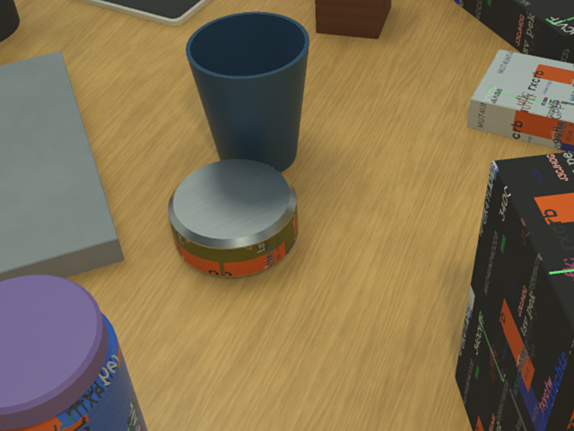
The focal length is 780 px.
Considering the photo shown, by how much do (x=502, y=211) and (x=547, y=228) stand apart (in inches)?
1.09

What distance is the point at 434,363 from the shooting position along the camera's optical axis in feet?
1.48

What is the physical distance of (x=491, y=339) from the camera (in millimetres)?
365

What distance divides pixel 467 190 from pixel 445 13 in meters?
0.24

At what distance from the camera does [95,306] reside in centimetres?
33.2

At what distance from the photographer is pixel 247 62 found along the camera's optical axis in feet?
1.90

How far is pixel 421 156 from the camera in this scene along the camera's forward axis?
1.912ft

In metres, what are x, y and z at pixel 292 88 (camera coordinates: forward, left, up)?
(0.523, -0.004, 0.085)

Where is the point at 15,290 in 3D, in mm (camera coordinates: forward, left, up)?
(340, 120, -33)

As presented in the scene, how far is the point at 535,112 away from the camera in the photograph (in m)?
0.57

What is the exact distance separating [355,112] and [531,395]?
34.7cm

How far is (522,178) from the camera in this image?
323 mm

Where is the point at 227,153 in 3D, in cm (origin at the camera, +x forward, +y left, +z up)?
(56.3, 4.3, 4.5)

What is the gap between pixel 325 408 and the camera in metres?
0.43

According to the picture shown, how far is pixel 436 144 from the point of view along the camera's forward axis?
0.59m
